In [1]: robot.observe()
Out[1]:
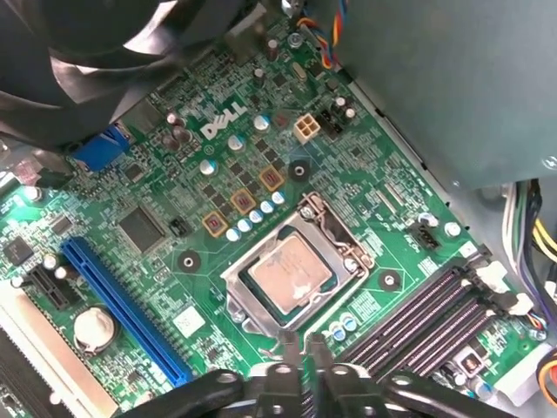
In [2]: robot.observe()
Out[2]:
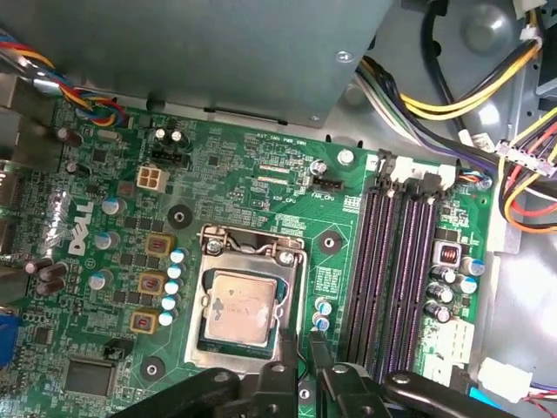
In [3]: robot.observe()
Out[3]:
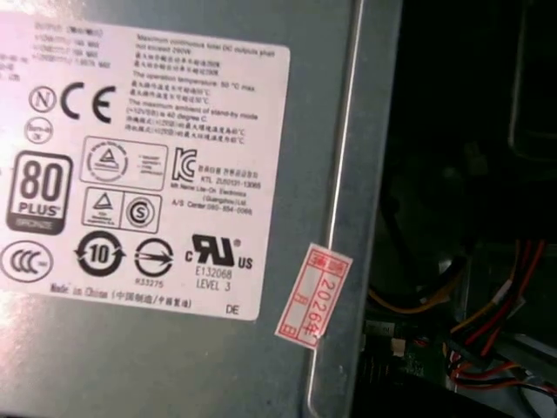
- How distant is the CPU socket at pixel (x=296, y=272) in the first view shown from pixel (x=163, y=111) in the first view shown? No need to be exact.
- 11 cm
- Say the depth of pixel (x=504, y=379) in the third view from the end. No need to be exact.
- 19 cm
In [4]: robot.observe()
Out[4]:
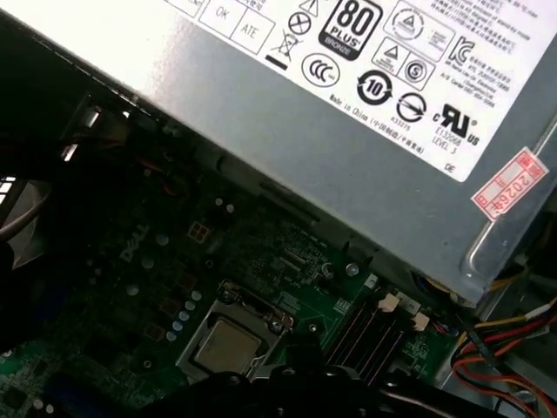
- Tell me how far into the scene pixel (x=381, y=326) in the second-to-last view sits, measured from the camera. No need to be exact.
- 19 cm
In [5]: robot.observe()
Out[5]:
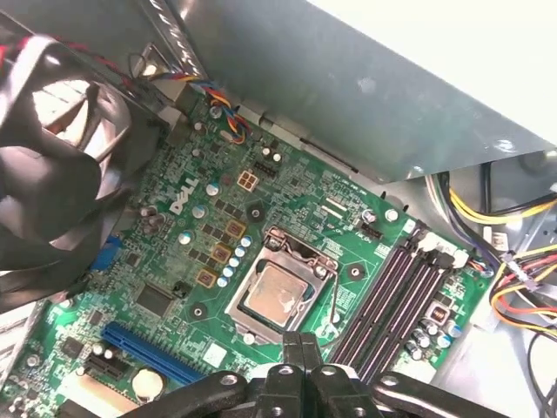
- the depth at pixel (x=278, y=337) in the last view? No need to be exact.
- 22 cm
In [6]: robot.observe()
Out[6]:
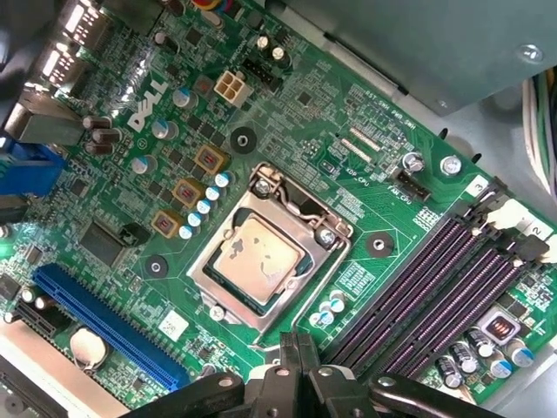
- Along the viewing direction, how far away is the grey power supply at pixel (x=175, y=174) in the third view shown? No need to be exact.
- 5 cm
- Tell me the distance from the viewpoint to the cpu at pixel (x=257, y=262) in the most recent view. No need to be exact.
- 15 cm
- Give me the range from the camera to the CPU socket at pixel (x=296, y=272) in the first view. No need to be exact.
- 17 cm
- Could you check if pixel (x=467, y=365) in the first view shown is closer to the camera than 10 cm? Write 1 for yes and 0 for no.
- 0
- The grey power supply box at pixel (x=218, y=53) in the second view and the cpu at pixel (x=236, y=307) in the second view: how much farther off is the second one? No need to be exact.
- 4 cm
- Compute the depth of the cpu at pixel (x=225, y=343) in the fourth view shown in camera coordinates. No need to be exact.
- 20 cm
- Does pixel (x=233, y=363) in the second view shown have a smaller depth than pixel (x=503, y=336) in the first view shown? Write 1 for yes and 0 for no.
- 1
